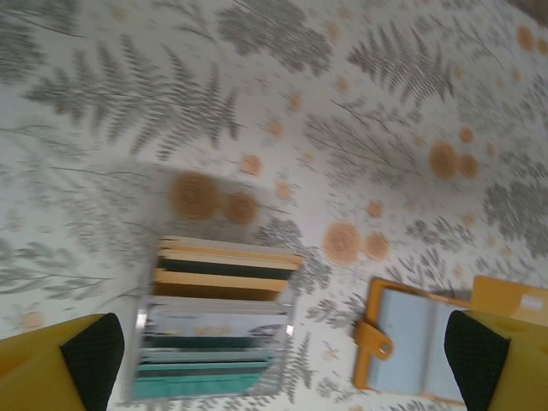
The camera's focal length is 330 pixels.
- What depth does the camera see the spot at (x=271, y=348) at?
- around 24.0 cm
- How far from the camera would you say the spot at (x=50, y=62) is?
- around 24.4 cm
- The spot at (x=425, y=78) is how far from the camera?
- around 39.3 cm
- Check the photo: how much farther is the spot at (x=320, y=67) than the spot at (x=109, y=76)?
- around 7.8 cm
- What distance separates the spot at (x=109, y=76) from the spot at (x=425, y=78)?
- around 34.0 cm
